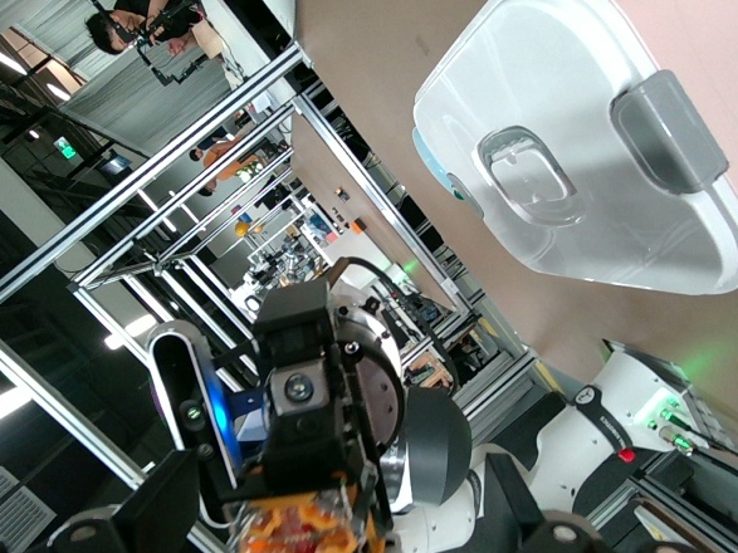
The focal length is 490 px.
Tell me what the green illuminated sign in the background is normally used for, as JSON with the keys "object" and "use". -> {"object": "green illuminated sign", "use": "showing the way to an exit"}
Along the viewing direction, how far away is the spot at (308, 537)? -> around 17.5 cm
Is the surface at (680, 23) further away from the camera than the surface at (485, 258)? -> nope
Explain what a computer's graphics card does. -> A graphics card processes and renders the images shown on a computer's display.
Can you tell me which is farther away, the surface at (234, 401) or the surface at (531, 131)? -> the surface at (531, 131)
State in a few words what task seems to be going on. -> Robot arm handling items at a table
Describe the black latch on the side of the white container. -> The latch on the white container is grey, not black.
